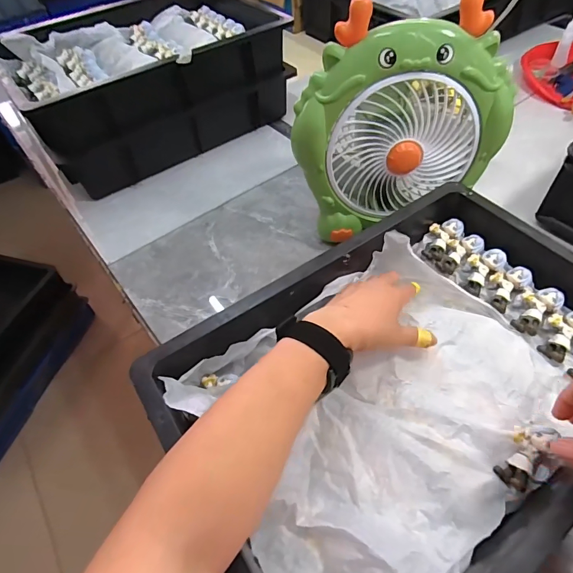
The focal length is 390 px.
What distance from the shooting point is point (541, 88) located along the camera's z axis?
754 mm

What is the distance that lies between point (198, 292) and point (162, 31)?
536mm

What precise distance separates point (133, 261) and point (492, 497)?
0.51 meters

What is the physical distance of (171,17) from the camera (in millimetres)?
755

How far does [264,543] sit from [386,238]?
323mm

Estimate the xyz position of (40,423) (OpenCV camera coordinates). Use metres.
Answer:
(-0.929, 0.518, 1.518)

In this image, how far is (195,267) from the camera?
555 millimetres

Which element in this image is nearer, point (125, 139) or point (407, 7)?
point (125, 139)

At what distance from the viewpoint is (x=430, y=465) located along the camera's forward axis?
1.108ft

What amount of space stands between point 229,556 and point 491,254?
40.6 cm

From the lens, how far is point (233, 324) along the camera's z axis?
0.39 metres

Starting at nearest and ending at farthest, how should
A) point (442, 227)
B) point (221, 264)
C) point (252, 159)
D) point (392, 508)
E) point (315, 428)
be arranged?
point (392, 508) → point (315, 428) → point (442, 227) → point (221, 264) → point (252, 159)

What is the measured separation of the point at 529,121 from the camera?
74.6cm

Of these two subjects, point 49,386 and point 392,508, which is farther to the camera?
point 49,386

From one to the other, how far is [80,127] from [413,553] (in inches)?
24.73

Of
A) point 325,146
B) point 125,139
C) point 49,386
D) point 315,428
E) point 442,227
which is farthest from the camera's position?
point 49,386

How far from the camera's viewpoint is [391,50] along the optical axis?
38.7 centimetres

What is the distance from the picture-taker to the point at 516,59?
2.567 feet

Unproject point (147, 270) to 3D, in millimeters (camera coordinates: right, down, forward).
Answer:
(-193, -23, 554)

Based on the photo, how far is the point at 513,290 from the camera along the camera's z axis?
44.7 cm

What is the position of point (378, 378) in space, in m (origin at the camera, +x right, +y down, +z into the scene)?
(0.092, 0.093, 0.388)

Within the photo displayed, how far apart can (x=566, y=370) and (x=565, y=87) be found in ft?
2.03

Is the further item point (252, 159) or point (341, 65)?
point (252, 159)
